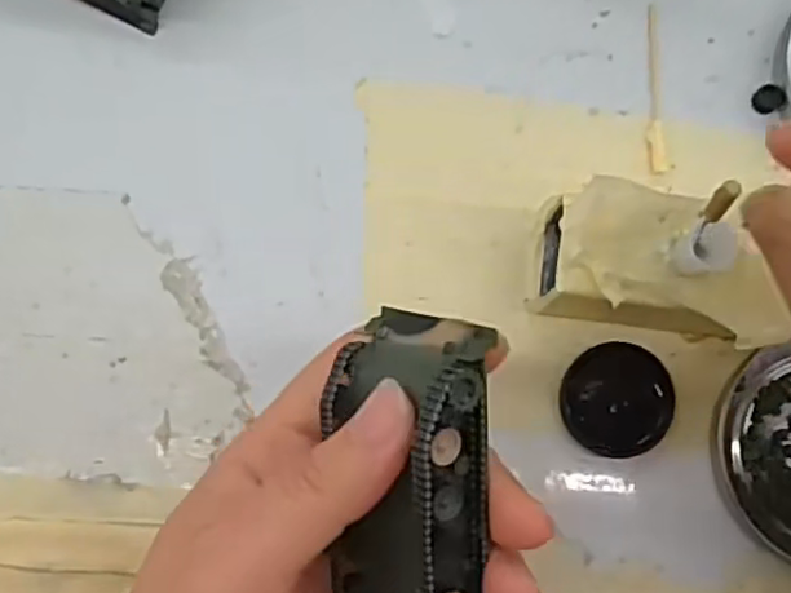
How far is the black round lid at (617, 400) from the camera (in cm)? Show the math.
Opposite edges: (617, 341), (617, 460)
Actual size ≈ 3.8 cm
Apparent size = 460 − 341 = 119 px
Focal length ≈ 850 px
Depth = focal length × actual size ÷ apparent size = 850 × 3.8 ÷ 119 = 27.1 cm
